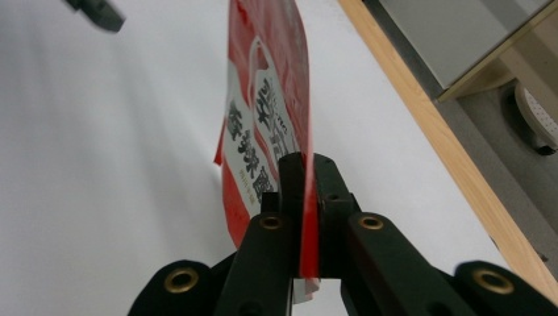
The packet at (270, 86) — depth?
A: 0.256 metres
B: 0.182 metres
C: 0.091 metres
D: 0.129 metres
=> D: 0.129 metres
From this vantage point, how far off is pixel (494, 132)?
A: 0.825 metres
B: 2.609 metres
C: 1.467 metres
D: 4.640 metres
=> C: 1.467 metres
Camera distance of pixel (51, 287)?
A: 0.120 metres
B: 0.223 metres
=> B: 0.223 metres
How far from the packet at (270, 86) is pixel (16, 136)?
A: 0.152 metres
B: 0.278 metres
=> B: 0.278 metres
how far away is pixel (16, 136) from the camera in this shot
A: 0.440 metres
B: 0.728 metres
C: 0.266 metres
=> C: 0.266 metres
How far off is pixel (138, 183) from whoever took this picture?
A: 0.277 metres
B: 0.455 metres
C: 0.747 metres
D: 1.226 metres
=> A: 0.277 metres
Now find how far pixel (240, 285) is from pixel (425, 238).
A: 0.349 metres
B: 0.238 metres
=> A: 0.349 metres
Checking: how far is pixel (425, 238) from my camera right now?
A: 0.340 metres
B: 0.219 metres
=> A: 0.340 metres
